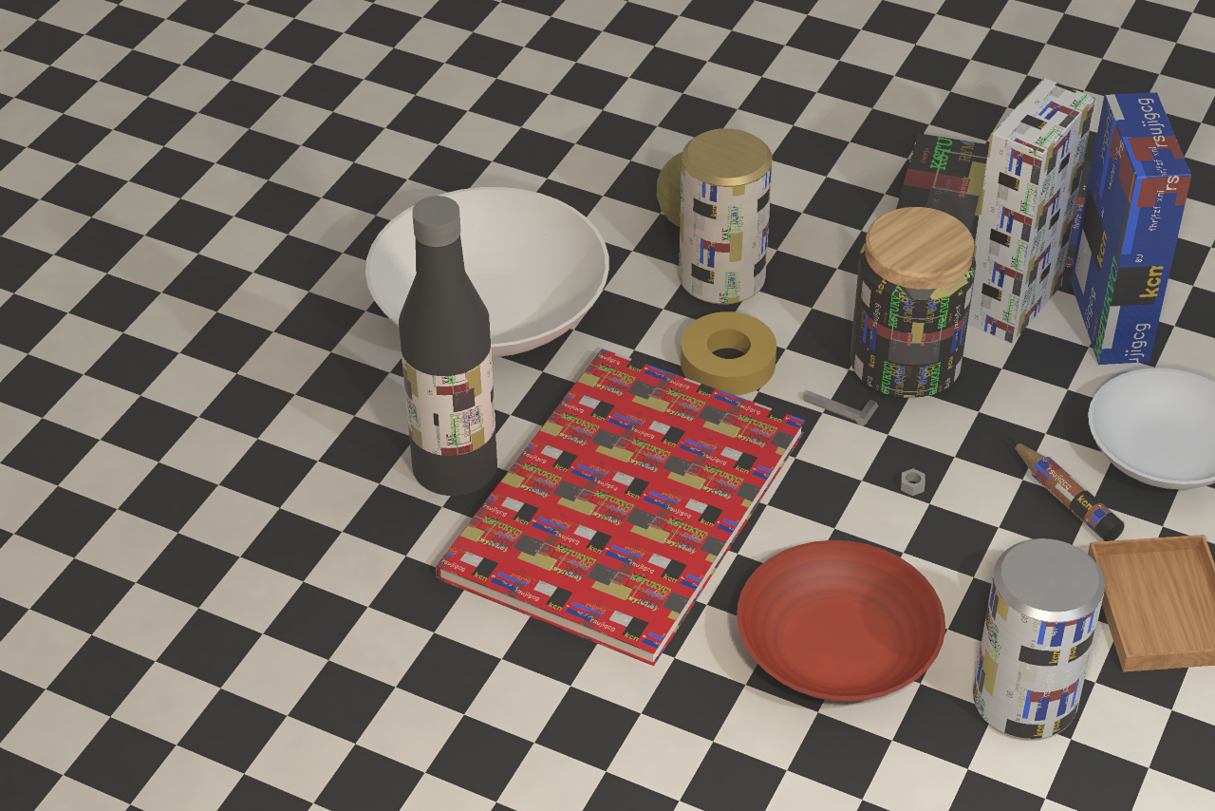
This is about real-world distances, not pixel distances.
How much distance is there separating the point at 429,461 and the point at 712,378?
0.724 ft

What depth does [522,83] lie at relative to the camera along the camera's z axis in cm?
191.0

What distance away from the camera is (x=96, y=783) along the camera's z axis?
1399 mm

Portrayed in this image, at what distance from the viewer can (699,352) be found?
5.398 feet

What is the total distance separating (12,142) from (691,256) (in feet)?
1.92

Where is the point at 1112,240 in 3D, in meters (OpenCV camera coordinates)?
(0.358, -0.117, 1.604)

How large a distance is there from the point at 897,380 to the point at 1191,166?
37.8cm

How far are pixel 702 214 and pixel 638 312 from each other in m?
0.10

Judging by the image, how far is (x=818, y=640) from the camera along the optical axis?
1.47 m

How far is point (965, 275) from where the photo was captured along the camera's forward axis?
5.170 feet

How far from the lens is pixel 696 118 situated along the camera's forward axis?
187.5cm

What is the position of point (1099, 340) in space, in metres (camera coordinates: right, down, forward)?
(0.359, -0.047, 1.654)

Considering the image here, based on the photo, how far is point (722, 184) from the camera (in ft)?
5.33

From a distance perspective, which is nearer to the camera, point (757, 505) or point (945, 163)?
point (757, 505)

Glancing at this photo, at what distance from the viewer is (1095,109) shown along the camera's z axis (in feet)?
6.17

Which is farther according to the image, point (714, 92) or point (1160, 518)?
point (714, 92)

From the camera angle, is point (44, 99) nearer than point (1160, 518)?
No
